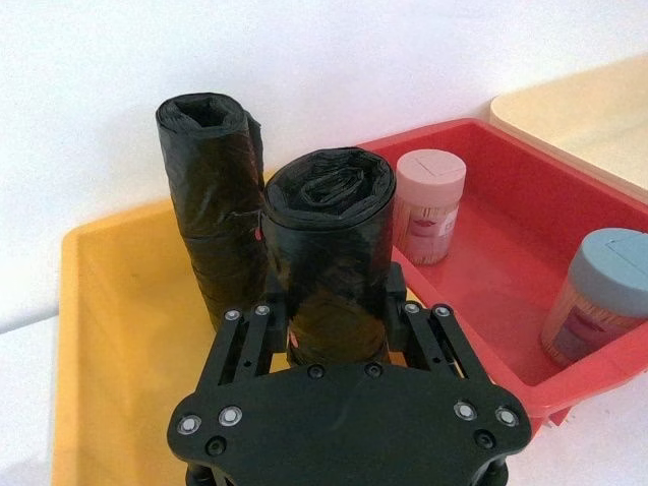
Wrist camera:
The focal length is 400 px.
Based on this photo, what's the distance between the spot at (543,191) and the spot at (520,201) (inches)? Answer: 1.1 in or so.
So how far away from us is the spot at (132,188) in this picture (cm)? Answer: 28.5 cm.
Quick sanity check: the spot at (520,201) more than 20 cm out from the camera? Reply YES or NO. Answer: YES
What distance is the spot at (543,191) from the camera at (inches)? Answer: 13.4 in, roughly.
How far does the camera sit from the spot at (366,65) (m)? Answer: The depth is 0.322 m.
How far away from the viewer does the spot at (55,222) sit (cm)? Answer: It's about 27.3 cm away.
